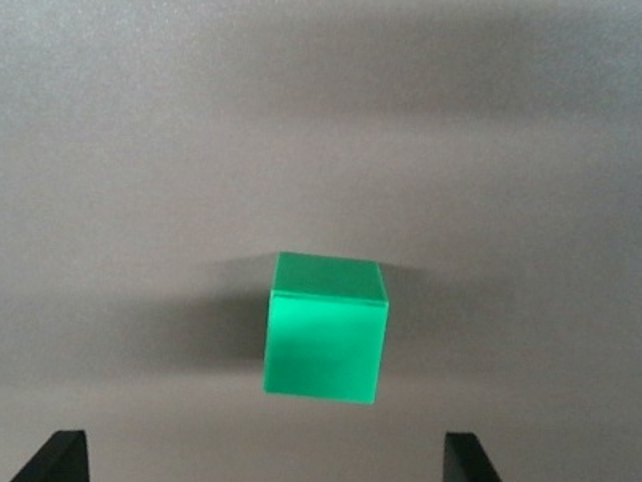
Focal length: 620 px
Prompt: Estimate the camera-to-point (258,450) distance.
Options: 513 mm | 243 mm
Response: 243 mm

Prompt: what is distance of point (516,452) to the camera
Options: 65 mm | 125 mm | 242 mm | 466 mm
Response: 242 mm

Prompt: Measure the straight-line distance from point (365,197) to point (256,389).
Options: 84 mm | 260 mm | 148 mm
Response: 84 mm

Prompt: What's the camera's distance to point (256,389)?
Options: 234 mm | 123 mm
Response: 234 mm

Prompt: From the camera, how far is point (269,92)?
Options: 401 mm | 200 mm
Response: 200 mm

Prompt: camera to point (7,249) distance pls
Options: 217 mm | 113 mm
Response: 217 mm

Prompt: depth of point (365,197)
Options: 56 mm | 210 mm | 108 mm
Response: 210 mm

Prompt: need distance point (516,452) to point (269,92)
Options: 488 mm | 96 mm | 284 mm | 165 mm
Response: 165 mm

